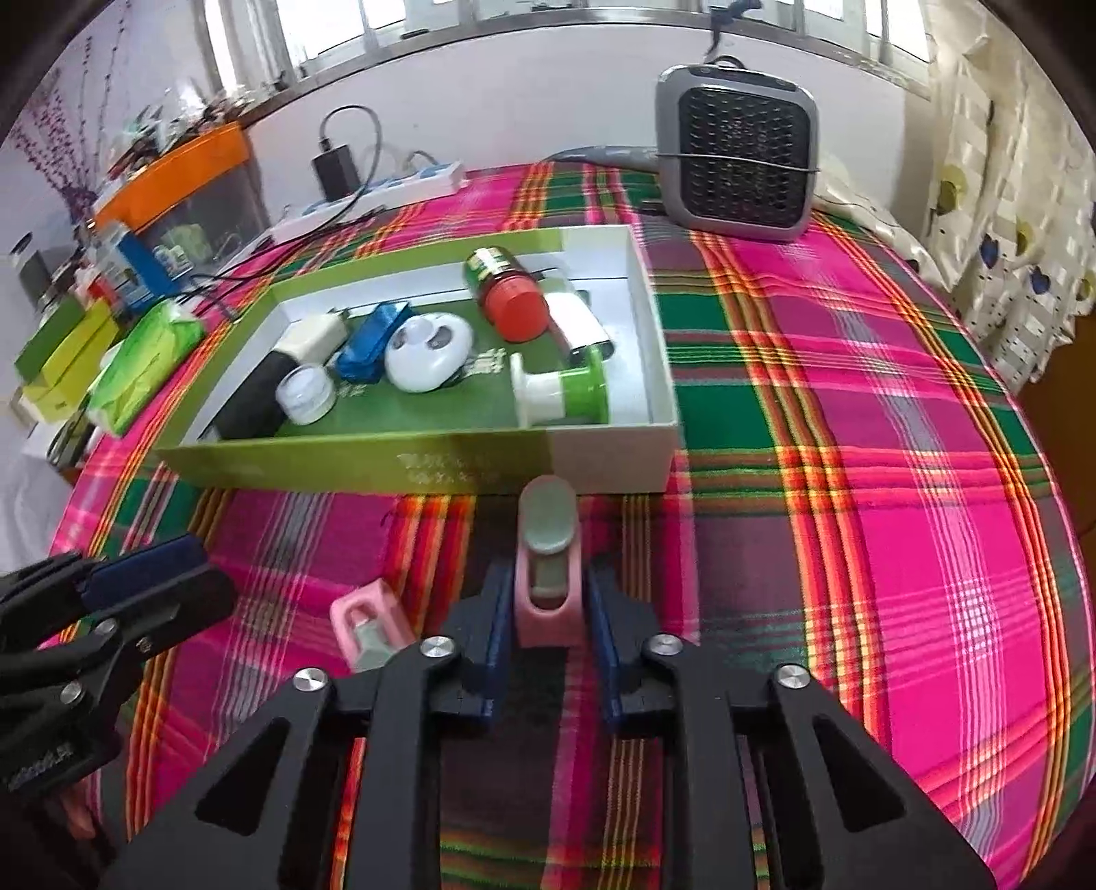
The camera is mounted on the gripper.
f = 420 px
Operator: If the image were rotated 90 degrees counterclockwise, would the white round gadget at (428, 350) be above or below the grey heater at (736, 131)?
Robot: below
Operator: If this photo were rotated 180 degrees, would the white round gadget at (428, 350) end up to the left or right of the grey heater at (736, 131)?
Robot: right
